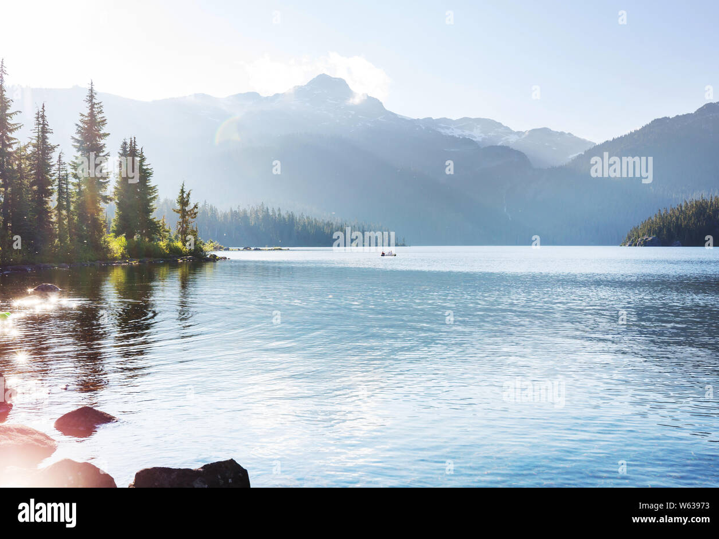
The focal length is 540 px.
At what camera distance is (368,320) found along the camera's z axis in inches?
1620

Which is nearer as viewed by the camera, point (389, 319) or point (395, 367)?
point (395, 367)

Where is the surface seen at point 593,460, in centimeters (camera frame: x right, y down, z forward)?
(619, 506, 1410)

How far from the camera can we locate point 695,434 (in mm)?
15980

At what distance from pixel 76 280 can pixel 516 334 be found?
60.7 metres

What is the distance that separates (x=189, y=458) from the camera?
14.3 metres

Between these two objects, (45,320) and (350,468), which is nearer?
(350,468)

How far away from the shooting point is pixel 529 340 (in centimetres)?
3232

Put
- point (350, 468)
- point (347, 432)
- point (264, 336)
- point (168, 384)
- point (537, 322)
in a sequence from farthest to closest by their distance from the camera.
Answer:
1. point (537, 322)
2. point (264, 336)
3. point (168, 384)
4. point (347, 432)
5. point (350, 468)

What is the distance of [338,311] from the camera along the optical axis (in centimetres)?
4602

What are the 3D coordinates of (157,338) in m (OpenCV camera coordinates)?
(-12.07, 4.11, 32.13)

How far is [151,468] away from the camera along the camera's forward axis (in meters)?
11.2

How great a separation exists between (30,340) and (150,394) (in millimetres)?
14872

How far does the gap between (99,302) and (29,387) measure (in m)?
29.0

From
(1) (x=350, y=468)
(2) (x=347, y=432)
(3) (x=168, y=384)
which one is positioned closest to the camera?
(1) (x=350, y=468)

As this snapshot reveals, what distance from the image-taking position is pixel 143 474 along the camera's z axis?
36.3ft

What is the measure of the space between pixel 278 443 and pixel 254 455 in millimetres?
989

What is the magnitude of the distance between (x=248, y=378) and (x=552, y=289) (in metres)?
53.6

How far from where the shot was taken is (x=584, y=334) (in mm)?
34943

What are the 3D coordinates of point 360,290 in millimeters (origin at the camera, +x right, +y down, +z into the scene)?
(76, 2588, 66439)

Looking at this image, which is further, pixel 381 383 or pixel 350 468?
pixel 381 383

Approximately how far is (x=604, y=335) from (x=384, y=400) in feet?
68.6

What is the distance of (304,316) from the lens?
43.2 m
